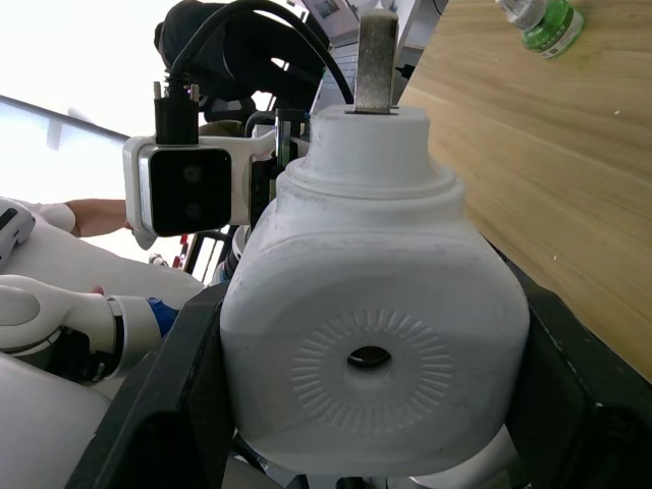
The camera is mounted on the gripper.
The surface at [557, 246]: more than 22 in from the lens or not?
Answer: no
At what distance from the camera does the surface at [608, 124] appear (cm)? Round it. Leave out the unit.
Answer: 30
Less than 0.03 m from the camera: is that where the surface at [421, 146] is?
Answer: no
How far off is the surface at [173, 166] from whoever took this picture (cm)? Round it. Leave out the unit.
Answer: 18
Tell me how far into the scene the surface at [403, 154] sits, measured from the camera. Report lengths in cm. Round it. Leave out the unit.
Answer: 7
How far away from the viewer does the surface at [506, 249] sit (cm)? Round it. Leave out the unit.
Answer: 36
